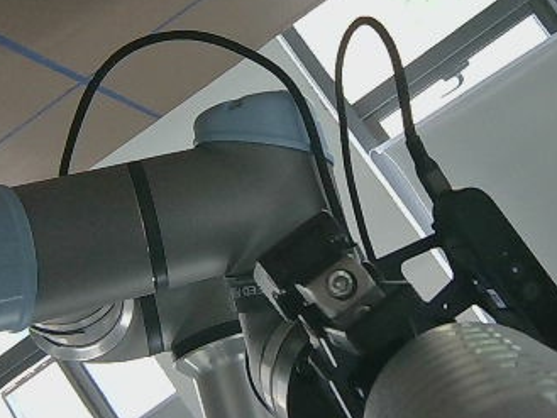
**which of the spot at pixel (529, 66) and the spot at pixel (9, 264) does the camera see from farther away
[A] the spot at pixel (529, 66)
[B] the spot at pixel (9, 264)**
A

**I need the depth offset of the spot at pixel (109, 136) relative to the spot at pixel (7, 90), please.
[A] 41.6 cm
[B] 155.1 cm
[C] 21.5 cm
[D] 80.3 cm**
A

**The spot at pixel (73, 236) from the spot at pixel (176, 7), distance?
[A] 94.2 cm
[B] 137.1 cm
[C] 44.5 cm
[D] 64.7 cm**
D

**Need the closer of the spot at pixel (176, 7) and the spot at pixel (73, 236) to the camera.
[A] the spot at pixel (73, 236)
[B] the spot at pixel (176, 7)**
A

